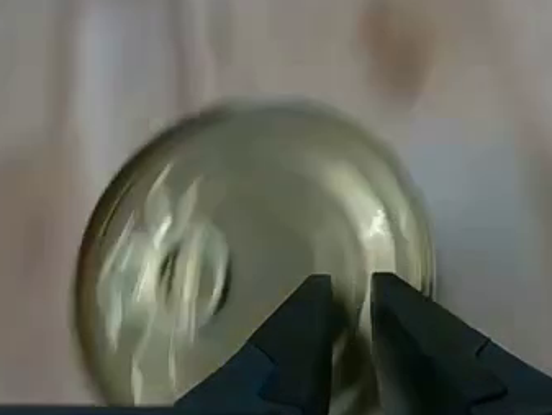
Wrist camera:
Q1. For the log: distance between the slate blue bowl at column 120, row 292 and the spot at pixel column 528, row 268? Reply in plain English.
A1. I can't see the slate blue bowl here.

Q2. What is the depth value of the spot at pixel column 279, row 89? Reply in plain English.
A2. Looks like 0.162 m.

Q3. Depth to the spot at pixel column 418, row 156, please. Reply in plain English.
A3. 0.143 m, roughly.

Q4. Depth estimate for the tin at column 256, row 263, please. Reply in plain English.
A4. Looks like 0.122 m.

